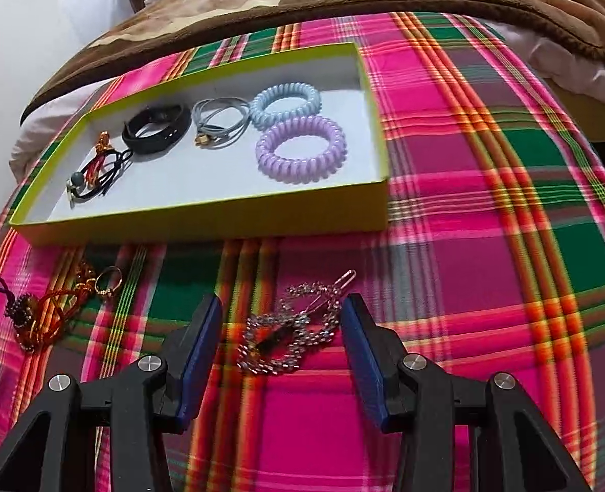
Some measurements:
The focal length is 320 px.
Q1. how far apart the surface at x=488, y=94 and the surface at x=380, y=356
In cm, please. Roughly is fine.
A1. 21 centimeters

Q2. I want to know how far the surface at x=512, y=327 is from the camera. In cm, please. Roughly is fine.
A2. 11 centimeters

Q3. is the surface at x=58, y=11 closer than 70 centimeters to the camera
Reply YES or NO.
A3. NO

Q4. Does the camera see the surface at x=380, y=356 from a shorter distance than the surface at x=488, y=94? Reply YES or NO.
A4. YES

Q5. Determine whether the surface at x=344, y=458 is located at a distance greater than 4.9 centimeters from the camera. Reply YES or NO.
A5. YES

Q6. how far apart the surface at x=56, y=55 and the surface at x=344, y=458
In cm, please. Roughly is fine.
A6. 205 centimeters

